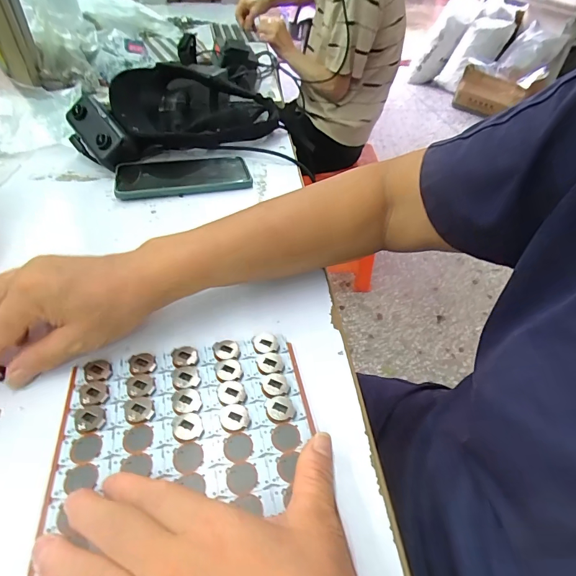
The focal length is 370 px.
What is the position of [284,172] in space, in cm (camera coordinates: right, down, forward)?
(-0.5, -16.2, 52.0)

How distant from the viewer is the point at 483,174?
9.24 inches

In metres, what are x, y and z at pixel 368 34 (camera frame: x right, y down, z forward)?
(0.194, -0.612, 0.895)

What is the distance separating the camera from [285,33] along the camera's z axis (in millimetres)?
1009

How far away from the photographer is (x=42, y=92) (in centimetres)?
58.0

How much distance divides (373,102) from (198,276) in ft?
3.15

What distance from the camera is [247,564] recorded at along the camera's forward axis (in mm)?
153

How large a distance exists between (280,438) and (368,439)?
0.06 metres

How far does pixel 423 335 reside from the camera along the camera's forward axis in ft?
4.25

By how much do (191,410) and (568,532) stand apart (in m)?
0.21

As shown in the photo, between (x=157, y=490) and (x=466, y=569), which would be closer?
(x=157, y=490)

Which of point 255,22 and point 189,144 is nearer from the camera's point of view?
point 189,144

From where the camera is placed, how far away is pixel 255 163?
0.51 m

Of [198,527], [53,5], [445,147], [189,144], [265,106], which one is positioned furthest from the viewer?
[53,5]

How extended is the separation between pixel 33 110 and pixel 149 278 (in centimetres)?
51.0

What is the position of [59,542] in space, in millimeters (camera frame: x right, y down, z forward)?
(-112, 125, 182)

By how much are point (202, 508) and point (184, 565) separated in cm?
2.3

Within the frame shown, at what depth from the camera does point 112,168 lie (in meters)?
0.47

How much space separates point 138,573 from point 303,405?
0.414ft

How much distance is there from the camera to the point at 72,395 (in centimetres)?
25.3

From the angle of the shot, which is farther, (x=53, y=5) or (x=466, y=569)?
(x=53, y=5)

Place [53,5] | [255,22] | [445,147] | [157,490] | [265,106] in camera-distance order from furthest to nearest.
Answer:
[255,22]
[53,5]
[265,106]
[445,147]
[157,490]

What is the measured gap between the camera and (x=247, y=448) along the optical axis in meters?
0.23
